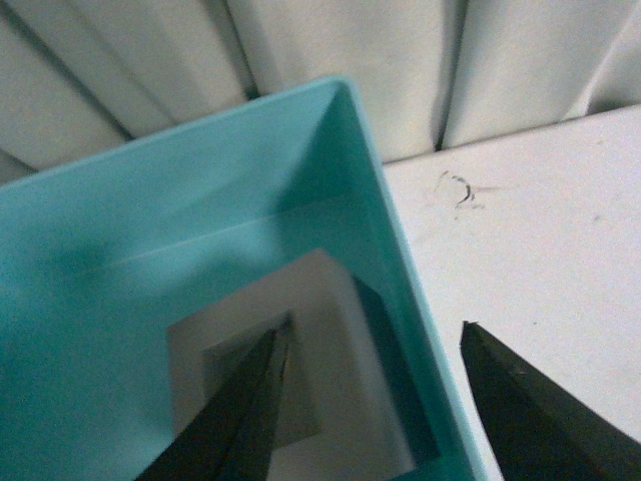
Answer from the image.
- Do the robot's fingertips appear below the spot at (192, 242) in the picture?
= yes
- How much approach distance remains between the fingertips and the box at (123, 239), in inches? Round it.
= 7
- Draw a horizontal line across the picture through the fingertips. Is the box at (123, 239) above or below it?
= above
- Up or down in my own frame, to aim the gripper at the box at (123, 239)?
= down
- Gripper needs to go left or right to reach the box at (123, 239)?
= left
